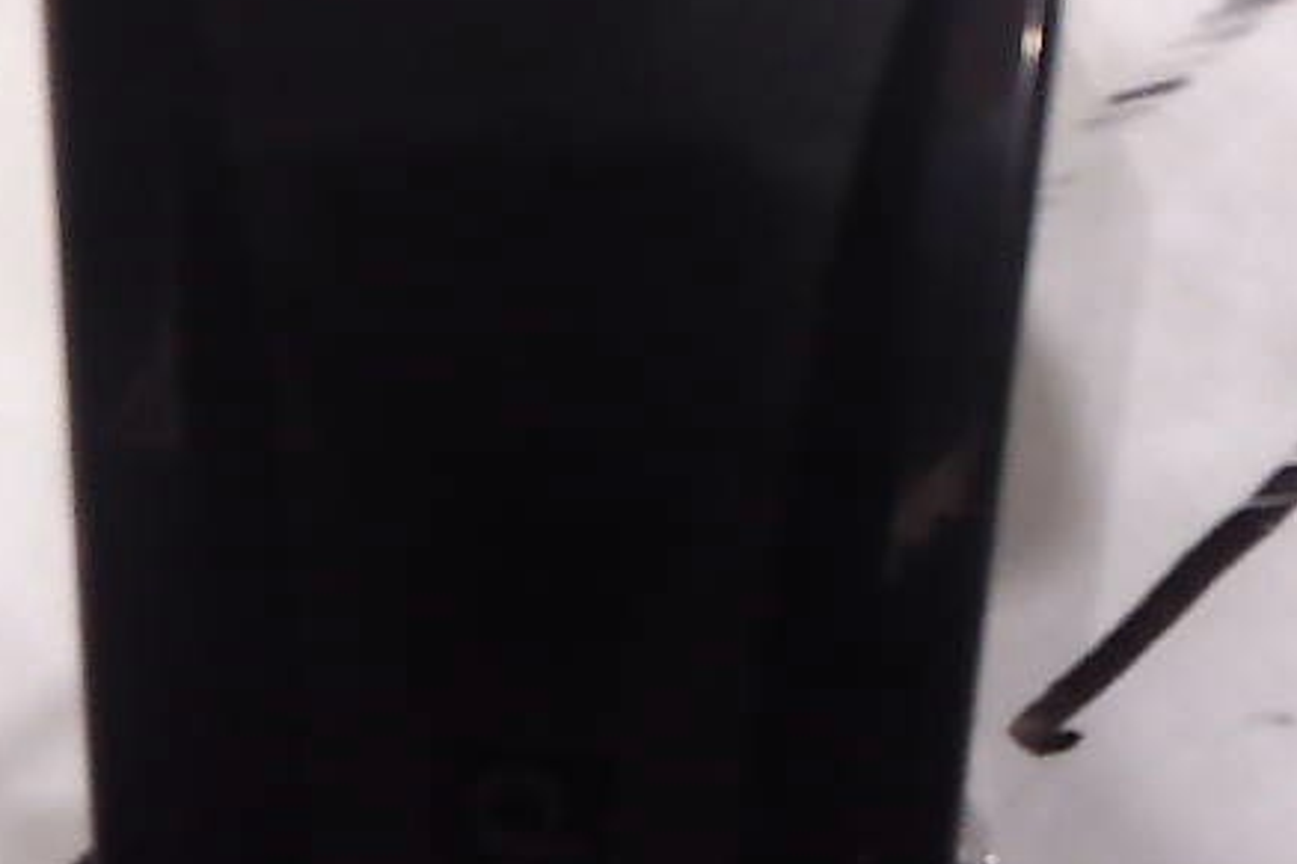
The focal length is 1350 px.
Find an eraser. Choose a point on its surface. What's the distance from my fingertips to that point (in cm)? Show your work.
Where the fingertips would meet: at (534, 830), depth ≈ 9.6 cm
Eraser: at (556, 366), depth ≈ 7.8 cm
Ahead = object depth - fingertip depth = 7.8 - 9.6 = -1.8 cm
Right of the fingertips ≈ 0.3 cm
Down from the fingertips ≈ -3.4 cm
Straight-line distance = sqrt(ahead^2 + right^2 + down^2) = sqrt((-1.8)^2 + 0.3^2 + (-3.4)^2) = 3.9 cm
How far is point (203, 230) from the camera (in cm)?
7.5
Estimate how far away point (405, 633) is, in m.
0.082
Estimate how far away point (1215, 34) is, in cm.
9.3
